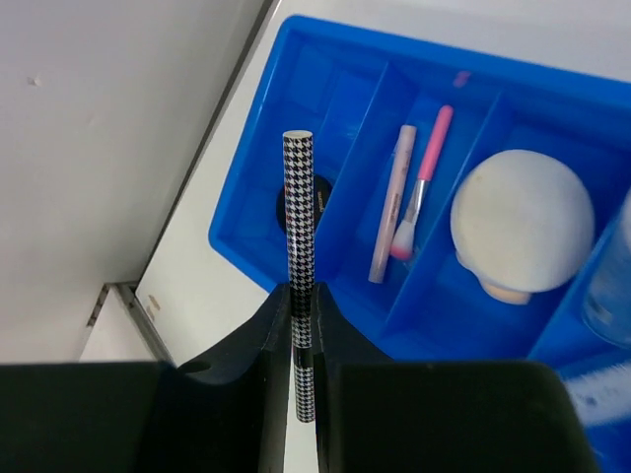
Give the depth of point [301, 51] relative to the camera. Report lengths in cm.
31.3cm
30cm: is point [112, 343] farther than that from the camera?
Yes
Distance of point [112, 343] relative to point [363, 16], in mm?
558mm
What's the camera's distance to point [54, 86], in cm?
40.3cm
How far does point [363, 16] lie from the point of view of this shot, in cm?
35.5cm
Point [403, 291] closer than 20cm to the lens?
No
